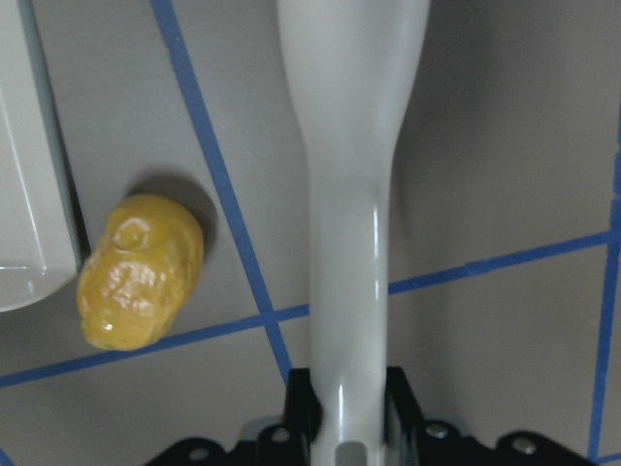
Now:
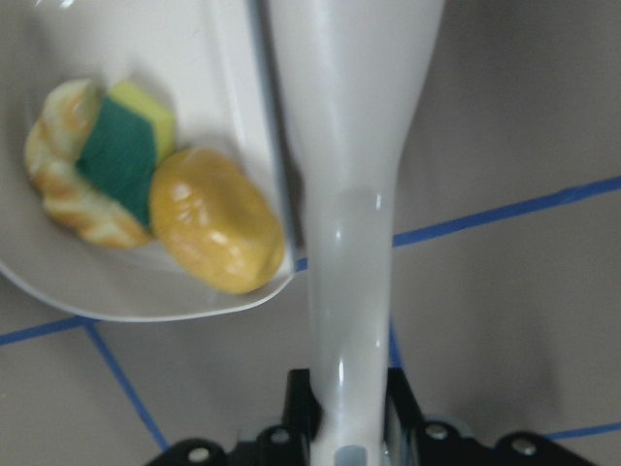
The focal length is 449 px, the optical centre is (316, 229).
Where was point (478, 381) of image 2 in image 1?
hidden
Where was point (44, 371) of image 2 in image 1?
out of view
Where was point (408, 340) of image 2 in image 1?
hidden
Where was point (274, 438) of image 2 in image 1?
on the gripper
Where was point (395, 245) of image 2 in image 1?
hidden
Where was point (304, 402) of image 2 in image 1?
on the gripper
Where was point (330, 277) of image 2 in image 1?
moved
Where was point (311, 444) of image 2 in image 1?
moved
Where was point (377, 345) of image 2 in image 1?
moved
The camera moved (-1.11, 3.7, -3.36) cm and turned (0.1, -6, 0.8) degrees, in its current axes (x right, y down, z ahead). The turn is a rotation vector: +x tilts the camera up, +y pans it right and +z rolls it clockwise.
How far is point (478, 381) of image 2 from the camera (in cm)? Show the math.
Same point in image 1: hidden, so can't triangulate
Depth ≈ 39.8 cm
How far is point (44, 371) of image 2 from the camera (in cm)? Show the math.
Same point in image 1: out of view, so can't triangulate
Depth ≈ 39.8 cm
